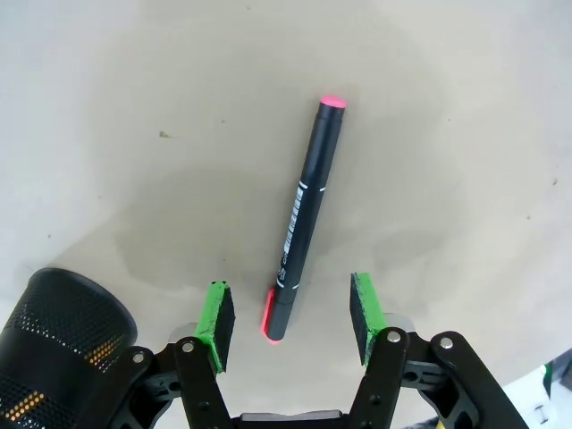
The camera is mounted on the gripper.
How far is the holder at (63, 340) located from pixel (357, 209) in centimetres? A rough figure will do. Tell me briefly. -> roughly 15 centimetres
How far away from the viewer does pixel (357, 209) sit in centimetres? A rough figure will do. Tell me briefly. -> Looks like 14 centimetres.
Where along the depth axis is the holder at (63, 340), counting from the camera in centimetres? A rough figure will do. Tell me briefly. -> Close to 12 centimetres.
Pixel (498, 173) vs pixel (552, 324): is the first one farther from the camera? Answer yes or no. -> No
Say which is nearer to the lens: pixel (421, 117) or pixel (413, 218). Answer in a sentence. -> Pixel (421, 117) is closest.
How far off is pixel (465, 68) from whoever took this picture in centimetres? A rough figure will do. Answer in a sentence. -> The depth is 10 centimetres.
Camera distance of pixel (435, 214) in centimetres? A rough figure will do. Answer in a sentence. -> That's 14 centimetres.
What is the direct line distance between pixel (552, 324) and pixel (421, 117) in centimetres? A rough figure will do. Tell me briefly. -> Roughly 27 centimetres.
